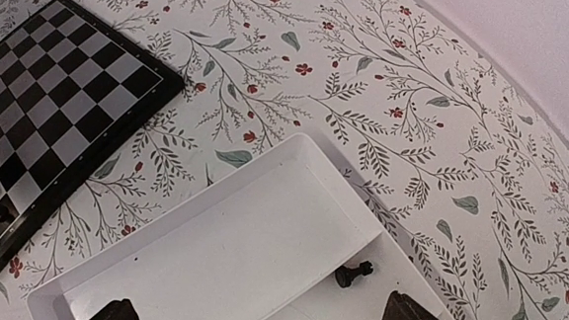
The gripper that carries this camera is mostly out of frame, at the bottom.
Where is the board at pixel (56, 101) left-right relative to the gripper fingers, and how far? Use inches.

8.2 in to the left

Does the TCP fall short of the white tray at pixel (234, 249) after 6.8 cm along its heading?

yes

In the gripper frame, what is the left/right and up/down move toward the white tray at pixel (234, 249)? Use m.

0.016 m to the left, 0.096 m down

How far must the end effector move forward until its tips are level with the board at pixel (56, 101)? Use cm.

roughly 24.0 cm

